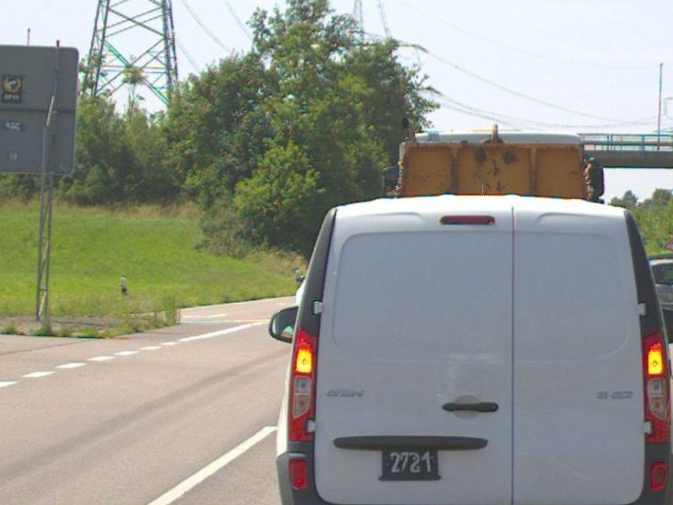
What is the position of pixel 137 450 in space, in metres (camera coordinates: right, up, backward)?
(-1.54, -1.52, -25.23)

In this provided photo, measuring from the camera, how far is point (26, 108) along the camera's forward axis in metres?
65.4

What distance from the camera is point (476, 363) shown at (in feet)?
44.9

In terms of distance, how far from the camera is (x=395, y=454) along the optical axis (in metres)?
13.7

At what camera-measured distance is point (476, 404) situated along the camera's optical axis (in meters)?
13.7

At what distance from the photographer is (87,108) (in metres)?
65.3

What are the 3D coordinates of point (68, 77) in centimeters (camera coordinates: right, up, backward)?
(-534, 347, -6532)

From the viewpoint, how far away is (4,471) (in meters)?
22.9

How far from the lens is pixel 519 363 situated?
13.7 meters

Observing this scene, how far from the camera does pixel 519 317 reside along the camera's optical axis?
13673 mm

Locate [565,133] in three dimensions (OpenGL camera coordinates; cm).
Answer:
(299, 154, -4242)

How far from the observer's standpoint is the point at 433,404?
13690 millimetres
